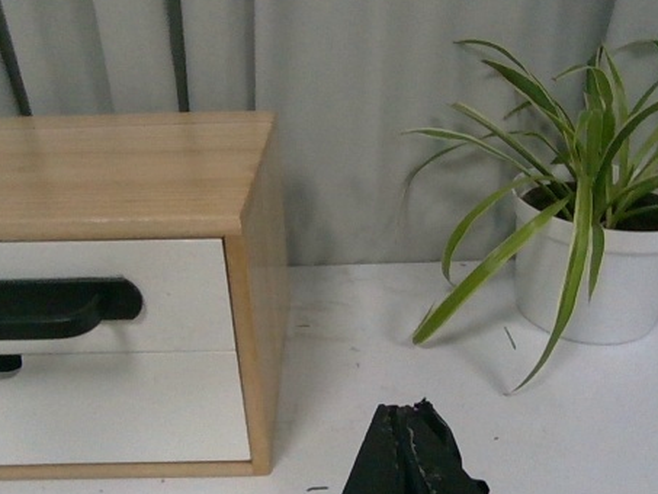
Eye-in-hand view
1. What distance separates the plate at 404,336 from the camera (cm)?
not in this picture
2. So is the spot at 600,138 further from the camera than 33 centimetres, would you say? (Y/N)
Y
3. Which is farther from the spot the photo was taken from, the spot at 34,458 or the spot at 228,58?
the spot at 228,58
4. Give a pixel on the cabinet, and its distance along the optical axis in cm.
252,281, 35.5 centimetres
